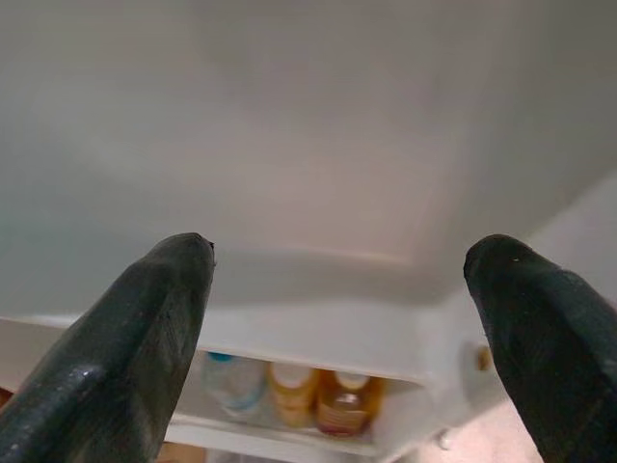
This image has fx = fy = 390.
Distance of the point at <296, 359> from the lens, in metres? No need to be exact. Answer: 0.22
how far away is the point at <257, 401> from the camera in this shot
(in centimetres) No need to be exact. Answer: 41
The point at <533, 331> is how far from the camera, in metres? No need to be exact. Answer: 0.07
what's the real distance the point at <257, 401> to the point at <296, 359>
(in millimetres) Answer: 228
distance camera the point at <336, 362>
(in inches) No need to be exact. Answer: 8
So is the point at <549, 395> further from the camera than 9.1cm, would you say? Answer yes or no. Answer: no
